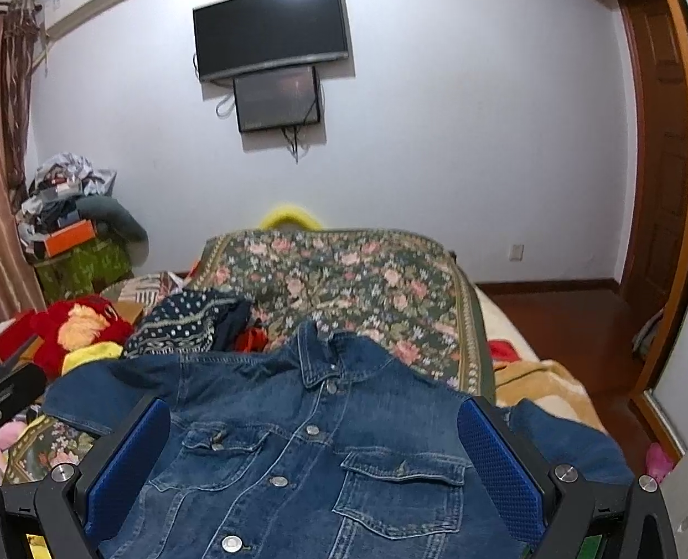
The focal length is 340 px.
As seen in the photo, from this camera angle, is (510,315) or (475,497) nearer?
(475,497)

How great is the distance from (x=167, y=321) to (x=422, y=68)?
155.4 cm

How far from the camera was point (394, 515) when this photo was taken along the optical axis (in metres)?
0.233

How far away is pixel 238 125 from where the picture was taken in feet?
4.985

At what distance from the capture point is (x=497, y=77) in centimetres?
139.3

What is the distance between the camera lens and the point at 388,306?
0.750 m

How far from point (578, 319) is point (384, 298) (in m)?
1.475

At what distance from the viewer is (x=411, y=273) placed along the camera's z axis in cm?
82.9

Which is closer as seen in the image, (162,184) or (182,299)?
(182,299)

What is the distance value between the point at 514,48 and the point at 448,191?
913 millimetres

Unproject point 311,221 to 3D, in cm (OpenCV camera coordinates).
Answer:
(-16.1, -29.2, 170.3)

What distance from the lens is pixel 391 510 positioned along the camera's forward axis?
24.4cm

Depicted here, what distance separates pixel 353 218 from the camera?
172.4cm

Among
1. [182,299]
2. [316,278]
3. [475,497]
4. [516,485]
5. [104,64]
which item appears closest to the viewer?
[516,485]

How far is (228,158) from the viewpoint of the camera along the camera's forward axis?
158.4 cm

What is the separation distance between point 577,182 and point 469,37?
99.0cm

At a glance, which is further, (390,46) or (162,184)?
(162,184)

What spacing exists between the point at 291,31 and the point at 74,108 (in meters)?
1.363

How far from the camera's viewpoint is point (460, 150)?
61.63 inches

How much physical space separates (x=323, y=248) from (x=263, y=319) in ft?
0.992

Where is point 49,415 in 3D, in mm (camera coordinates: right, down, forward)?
(-507, 229, 391)

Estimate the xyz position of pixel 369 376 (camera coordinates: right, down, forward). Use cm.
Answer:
(3.9, 14.1, 48.8)

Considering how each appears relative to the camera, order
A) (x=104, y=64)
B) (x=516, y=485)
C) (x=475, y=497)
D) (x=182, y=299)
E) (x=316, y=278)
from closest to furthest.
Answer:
(x=516, y=485), (x=475, y=497), (x=182, y=299), (x=316, y=278), (x=104, y=64)
